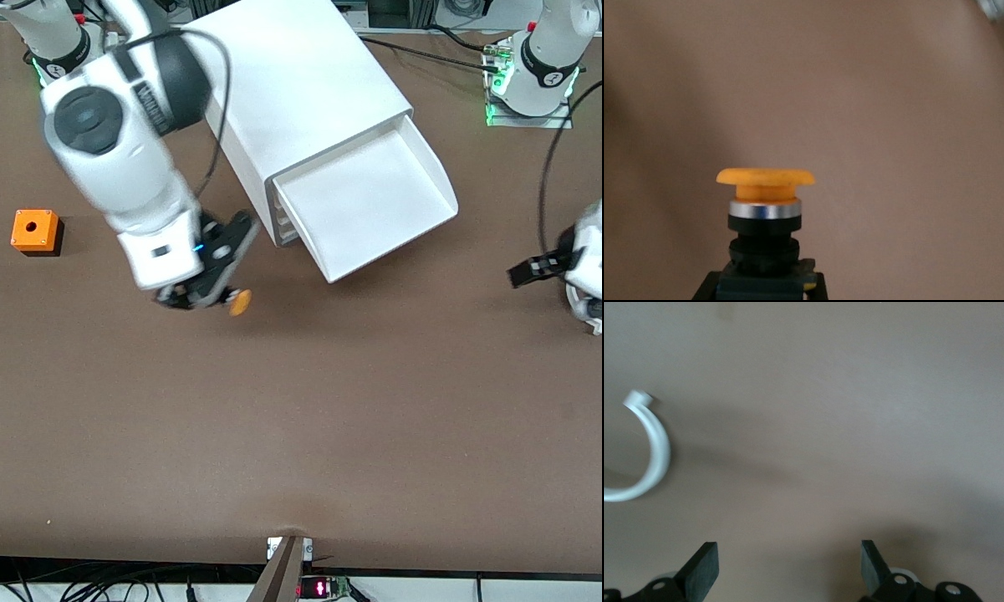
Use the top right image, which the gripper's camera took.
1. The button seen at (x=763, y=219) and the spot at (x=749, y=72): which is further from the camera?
The spot at (x=749, y=72).
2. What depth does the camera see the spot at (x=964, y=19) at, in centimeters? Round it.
Around 46cm.
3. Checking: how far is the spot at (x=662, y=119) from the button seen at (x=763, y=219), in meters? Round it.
Around 0.34m.
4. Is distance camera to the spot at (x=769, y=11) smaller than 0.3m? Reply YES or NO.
NO.
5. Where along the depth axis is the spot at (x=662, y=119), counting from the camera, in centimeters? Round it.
Around 43cm.
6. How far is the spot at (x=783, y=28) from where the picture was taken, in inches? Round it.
Around 17in.
